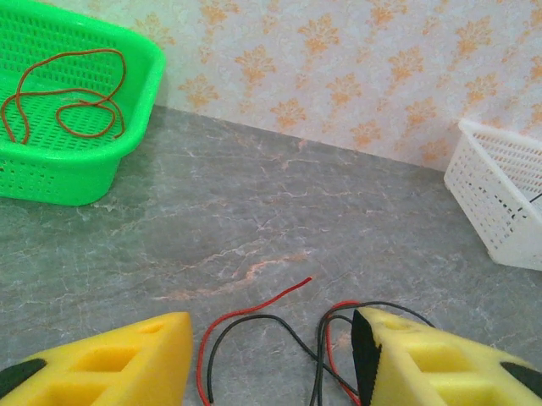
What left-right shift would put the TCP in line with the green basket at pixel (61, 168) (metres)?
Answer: Left: 0.168 m.
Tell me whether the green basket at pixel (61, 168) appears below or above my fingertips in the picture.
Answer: Above.
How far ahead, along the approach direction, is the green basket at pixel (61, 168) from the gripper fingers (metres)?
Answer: 0.179 m.
